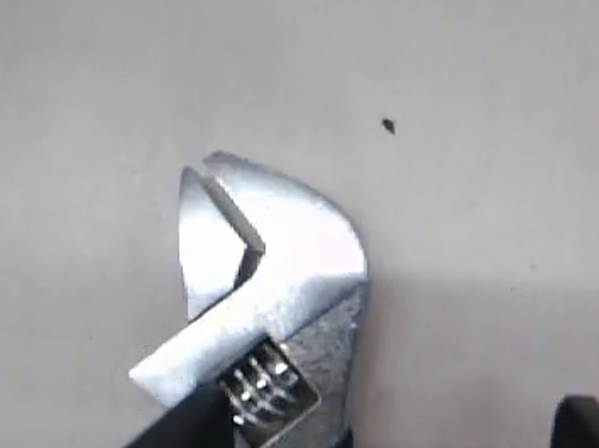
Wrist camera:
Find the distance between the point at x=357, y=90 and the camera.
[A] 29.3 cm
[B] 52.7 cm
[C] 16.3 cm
C
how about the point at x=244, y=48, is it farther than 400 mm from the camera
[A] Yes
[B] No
B
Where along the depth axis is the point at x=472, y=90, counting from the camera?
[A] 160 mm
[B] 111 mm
A
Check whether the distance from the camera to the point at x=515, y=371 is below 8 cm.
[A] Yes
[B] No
B
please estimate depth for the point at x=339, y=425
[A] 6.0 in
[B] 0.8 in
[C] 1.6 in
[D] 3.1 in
A
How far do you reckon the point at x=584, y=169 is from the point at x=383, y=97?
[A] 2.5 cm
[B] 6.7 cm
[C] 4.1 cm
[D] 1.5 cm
C
